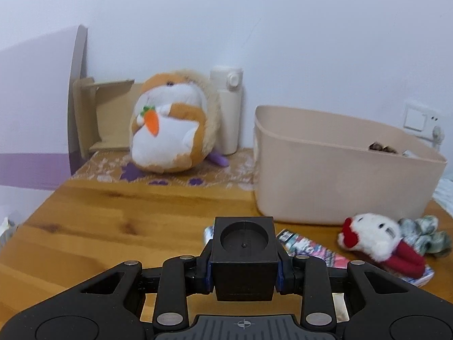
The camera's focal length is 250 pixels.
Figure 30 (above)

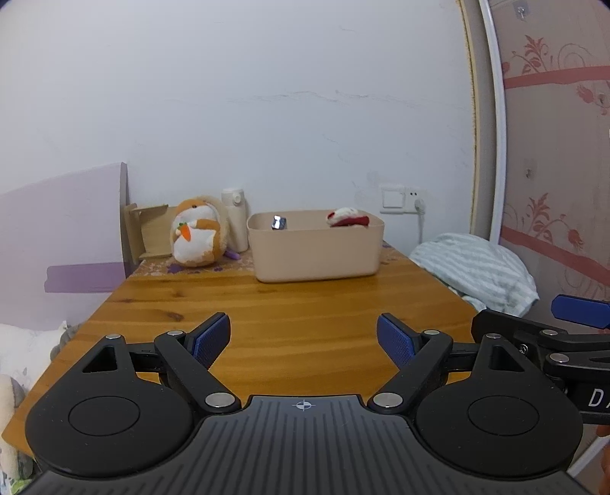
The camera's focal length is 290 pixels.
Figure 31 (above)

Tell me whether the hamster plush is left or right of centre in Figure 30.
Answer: Right.
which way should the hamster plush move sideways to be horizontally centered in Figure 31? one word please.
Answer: Right.
